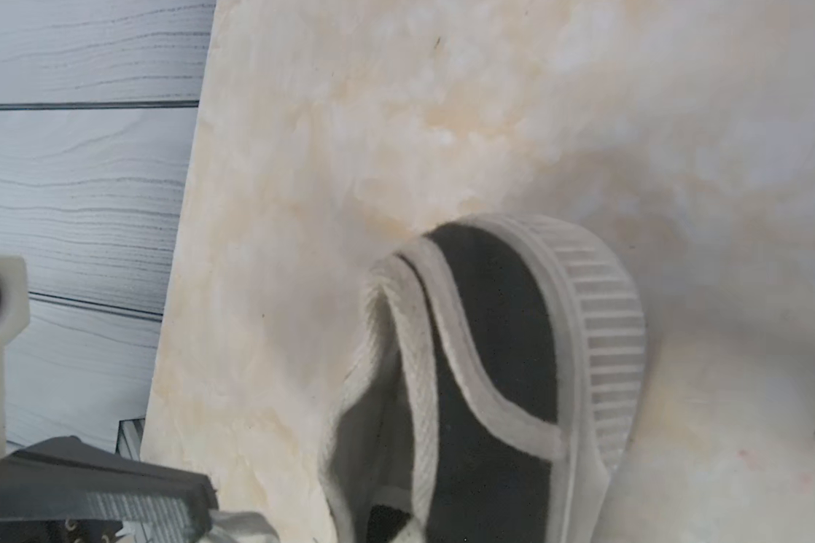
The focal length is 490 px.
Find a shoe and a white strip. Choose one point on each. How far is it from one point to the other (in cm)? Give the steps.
Shoe: pixel (492, 386), depth: about 11.1 cm
White strip: pixel (521, 429), depth: about 11.4 cm
Offset in the image plane: about 1.2 cm
Depth offset = 11.4 - 11.1 = 0.3 cm
Total distance = sqrt(offset in the image plane^2 + depth offset^2) = sqrt(1.2^2 + 0.3^2) = 1.2 cm
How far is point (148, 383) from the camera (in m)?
0.59
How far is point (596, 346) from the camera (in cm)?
12.4
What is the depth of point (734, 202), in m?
0.13
